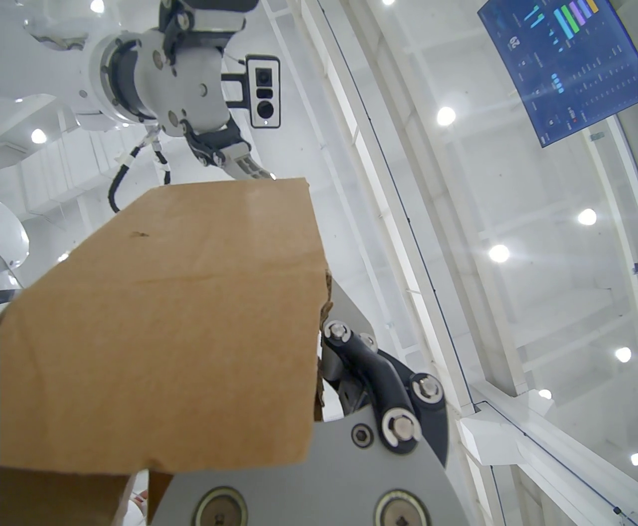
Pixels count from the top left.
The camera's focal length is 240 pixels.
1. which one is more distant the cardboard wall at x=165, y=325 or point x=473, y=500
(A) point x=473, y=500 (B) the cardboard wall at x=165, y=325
(A)
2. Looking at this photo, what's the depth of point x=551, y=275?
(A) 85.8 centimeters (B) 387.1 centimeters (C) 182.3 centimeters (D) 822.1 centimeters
(B)
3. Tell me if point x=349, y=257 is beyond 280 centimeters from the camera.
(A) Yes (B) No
(A)
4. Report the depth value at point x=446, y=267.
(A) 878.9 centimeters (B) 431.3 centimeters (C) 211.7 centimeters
(B)
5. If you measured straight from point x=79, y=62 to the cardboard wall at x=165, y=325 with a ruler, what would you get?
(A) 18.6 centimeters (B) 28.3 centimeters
(B)
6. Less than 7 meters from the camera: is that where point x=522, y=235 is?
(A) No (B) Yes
(B)
